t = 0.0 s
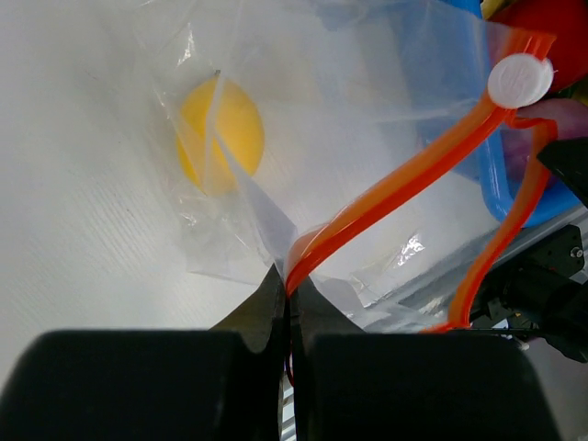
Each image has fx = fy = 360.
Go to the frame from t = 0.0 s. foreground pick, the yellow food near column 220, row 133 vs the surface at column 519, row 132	The surface at column 519, row 132.
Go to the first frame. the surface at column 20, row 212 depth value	28.2 centimeters.
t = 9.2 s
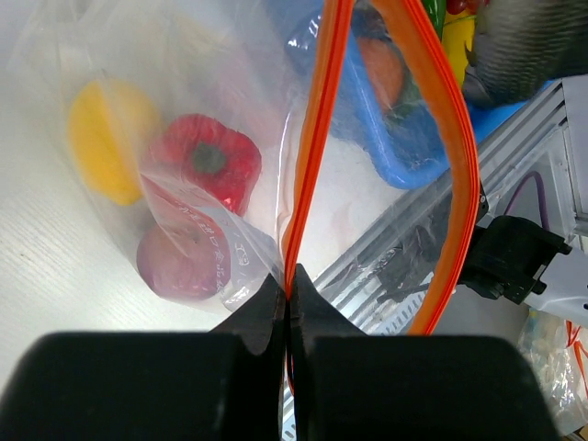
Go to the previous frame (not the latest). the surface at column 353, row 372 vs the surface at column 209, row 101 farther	The surface at column 209, row 101.
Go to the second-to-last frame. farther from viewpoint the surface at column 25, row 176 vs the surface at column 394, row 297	The surface at column 394, row 297.
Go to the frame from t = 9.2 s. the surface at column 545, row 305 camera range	35.0 centimeters.
